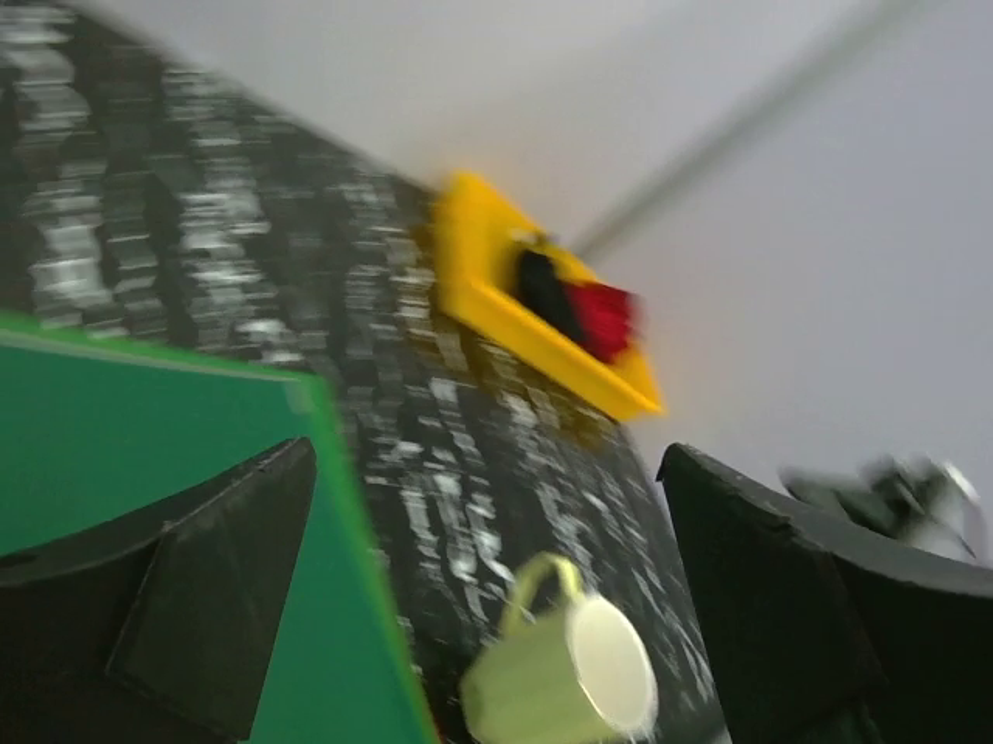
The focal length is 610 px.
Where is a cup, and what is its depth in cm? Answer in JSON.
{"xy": [567, 678], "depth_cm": 34.7}
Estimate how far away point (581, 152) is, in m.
0.889
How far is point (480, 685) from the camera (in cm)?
39.7
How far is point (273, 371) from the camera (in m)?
0.428
